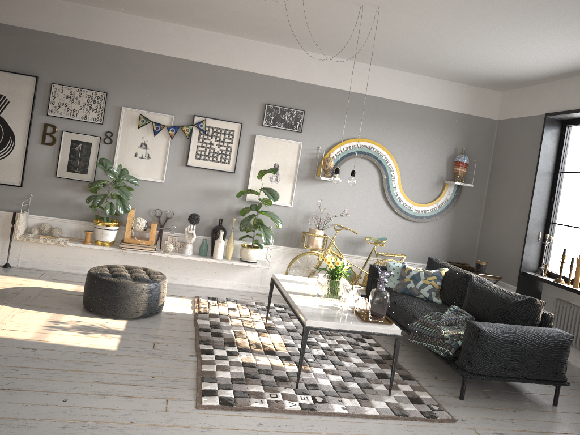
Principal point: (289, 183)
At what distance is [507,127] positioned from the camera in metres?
6.45

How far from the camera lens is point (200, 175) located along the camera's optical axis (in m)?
5.94

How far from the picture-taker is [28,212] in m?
5.54

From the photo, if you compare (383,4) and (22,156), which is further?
(22,156)

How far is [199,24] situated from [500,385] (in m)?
4.69

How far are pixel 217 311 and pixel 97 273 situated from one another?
3.98 ft

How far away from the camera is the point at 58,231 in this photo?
18.1ft

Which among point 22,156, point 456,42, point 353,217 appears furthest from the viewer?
point 353,217

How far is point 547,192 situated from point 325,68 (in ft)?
9.75

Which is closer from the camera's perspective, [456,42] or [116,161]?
[456,42]

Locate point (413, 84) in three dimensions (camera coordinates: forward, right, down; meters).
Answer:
(6.41, 1.58, -1.26)

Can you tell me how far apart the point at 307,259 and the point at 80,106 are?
321 cm

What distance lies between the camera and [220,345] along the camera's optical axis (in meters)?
4.07

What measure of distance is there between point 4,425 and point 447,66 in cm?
529

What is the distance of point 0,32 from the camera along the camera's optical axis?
545 cm

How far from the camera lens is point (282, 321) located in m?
5.02

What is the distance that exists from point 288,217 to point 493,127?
3006mm

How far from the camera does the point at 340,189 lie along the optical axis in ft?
20.6

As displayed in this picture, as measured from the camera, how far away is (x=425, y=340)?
13.8 ft

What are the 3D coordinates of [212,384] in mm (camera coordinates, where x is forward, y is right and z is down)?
(3335, -518, 1338)

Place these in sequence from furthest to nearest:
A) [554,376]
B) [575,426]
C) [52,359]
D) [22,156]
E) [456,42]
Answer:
[22,156]
[456,42]
[554,376]
[575,426]
[52,359]

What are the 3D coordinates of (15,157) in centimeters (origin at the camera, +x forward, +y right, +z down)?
(551, -303, -29)

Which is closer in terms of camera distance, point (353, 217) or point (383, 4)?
point (383, 4)
